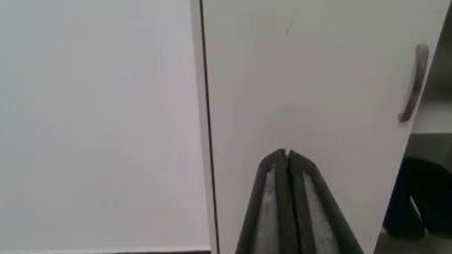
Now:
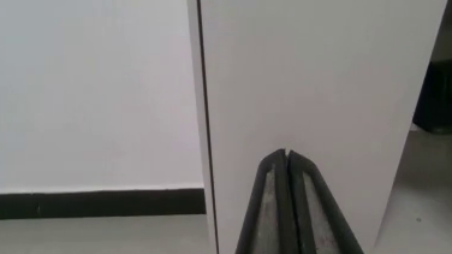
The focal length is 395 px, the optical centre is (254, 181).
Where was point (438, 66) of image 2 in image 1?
[409, 166]
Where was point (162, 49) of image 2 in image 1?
[178, 150]
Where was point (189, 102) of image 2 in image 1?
[199, 187]
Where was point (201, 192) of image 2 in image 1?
[208, 253]
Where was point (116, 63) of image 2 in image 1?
[139, 159]
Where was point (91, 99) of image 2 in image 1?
[117, 185]
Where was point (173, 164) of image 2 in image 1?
[185, 231]
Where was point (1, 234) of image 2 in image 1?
out of view
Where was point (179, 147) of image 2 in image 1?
[190, 219]
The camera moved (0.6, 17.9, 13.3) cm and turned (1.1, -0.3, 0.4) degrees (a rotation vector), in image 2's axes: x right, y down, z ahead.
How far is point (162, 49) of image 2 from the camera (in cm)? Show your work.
In image 1: (178, 150)
Lens distortion: small
Without the rotation = (178, 150) rotated by (-1.1, 0.3, -0.4) degrees = (180, 158)
Shift in y = 158 - 49 = 109 px
Pixels from centre = 158 - 181 = -23 px
Depth = (focal length · move down - pixels from centre · move ahead) / shift = (395 · 17.9 - (-23) · 13.3) / 109 = (7070.5 - (-305.9)) / 109 = 7376.4 / 109 = 67.7 cm
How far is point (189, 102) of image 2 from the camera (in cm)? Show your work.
In image 1: (199, 187)
Lens distortion: small
Without the rotation = (199, 187) rotated by (-1.1, 0.3, -0.4) degrees = (201, 195)
Shift in y = 195 - 102 = 93 px
Pixels from centre = 195 - 181 = 14 px
Depth = (focal length · move down - pixels from centre · move ahead) / shift = (395 · 17.9 - 14 · 13.3) / 93 = (7070.5 - 186.2) / 93 = 6884.3 / 93 = 74.0 cm
